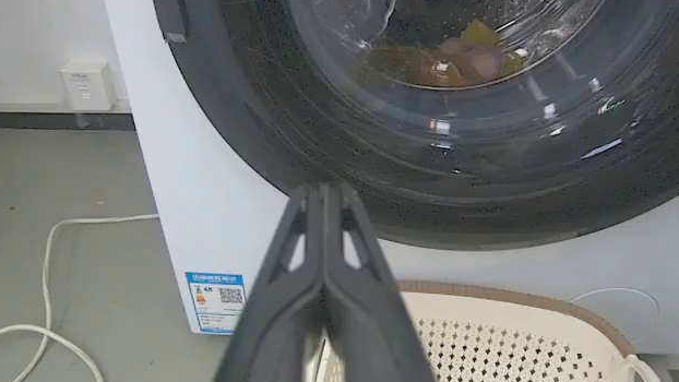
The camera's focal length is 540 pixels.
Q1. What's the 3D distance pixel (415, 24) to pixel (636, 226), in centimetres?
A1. 30.3 centimetres

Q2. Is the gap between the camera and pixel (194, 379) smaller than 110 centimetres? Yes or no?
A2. Yes

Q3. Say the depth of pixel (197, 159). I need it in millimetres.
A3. 525 millimetres

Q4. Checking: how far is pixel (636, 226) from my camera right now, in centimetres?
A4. 53.4 centimetres

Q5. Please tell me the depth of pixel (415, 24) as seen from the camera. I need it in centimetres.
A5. 46.2 centimetres

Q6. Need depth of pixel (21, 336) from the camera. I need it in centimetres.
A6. 74.4 centimetres

